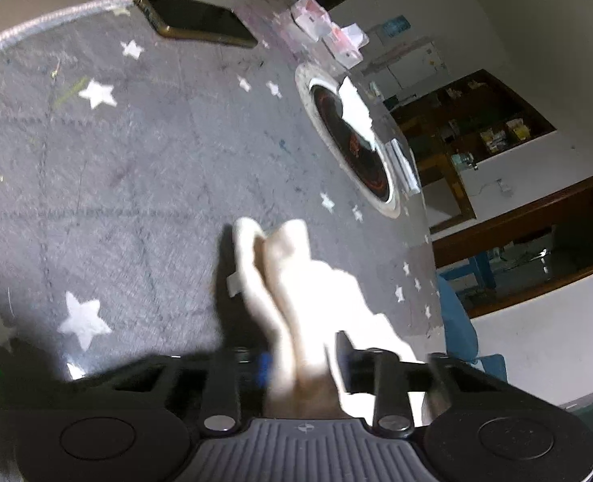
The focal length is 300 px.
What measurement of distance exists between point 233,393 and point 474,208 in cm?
287.7

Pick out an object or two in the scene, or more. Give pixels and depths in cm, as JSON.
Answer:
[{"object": "cream garment", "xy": [301, 286], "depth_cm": 14.7}, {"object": "grey star-patterned tablecloth", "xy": [124, 174], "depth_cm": 13.9}, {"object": "phone", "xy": [196, 19], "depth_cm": 23.3}, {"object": "round inset burner", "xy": [354, 141], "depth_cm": 49.6}]

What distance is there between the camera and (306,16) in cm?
54.5

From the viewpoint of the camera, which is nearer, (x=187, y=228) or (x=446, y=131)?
(x=187, y=228)

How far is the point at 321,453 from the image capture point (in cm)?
4.6

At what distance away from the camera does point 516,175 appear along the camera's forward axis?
2227mm

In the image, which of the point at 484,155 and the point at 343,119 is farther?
the point at 484,155

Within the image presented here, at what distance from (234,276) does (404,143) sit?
0.96 m

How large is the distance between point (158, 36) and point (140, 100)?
0.09m

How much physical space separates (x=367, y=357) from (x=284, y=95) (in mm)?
324

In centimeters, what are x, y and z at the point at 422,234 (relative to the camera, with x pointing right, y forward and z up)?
(27.6, 62.0, 1.6)

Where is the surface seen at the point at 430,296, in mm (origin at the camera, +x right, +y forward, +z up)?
(246, 507, -99)

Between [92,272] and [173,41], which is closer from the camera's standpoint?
[92,272]

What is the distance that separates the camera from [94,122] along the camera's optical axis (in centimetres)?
13.1

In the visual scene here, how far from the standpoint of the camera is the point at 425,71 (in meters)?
3.62

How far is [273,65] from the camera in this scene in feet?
1.14

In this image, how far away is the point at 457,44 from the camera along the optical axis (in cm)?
340.8

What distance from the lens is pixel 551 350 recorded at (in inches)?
49.47
